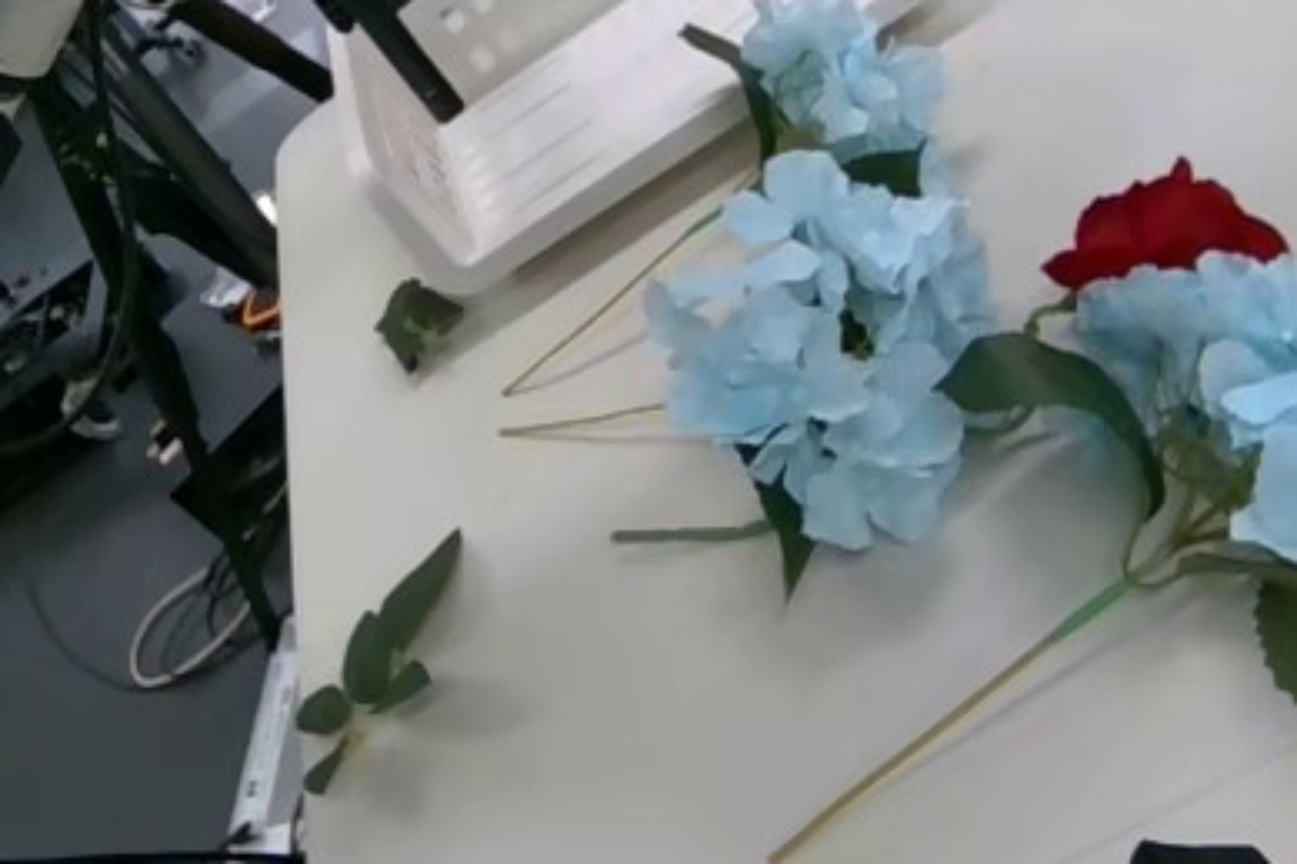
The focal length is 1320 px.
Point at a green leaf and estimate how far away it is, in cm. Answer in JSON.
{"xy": [401, 618], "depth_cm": 67.0}
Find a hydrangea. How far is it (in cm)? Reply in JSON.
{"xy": [818, 61], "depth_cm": 66.3}
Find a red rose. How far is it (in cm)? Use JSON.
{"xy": [1181, 218], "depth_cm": 49.0}
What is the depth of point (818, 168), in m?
0.583
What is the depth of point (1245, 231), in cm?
48.2
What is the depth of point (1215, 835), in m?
0.401
